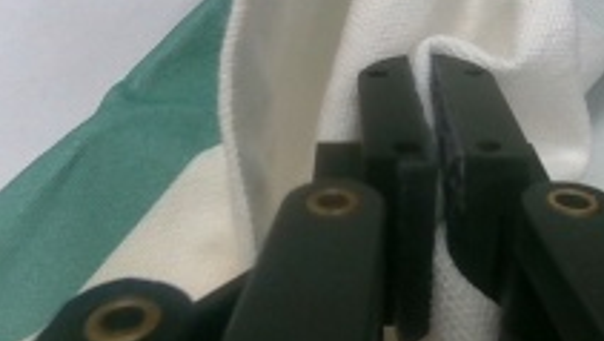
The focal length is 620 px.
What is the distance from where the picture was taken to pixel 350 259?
7.0cm

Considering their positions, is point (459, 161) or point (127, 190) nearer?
point (459, 161)

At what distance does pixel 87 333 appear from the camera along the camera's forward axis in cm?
6.4

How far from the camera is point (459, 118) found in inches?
3.66

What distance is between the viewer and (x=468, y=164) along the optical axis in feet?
0.28

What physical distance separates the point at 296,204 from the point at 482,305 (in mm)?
32

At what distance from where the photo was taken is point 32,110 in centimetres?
18.3

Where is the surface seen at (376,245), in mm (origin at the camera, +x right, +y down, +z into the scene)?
(9, 9, 73)

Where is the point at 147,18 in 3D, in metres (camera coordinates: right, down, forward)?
(-0.046, -0.046, 0.193)

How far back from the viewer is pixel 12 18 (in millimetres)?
196

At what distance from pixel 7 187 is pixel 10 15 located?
2.28 inches

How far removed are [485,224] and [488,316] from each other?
0.01m

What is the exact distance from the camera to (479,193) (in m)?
0.08

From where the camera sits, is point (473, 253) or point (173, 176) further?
point (173, 176)

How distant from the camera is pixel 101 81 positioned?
7.30 inches

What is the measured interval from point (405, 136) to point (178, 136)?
9.0 centimetres

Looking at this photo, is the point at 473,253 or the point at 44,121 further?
the point at 44,121

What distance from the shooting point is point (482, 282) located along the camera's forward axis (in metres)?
0.09

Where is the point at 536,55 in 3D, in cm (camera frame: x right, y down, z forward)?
(4.2, -2.0, 10.7)

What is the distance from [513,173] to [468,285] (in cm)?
1.8

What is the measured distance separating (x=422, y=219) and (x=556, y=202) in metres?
0.02
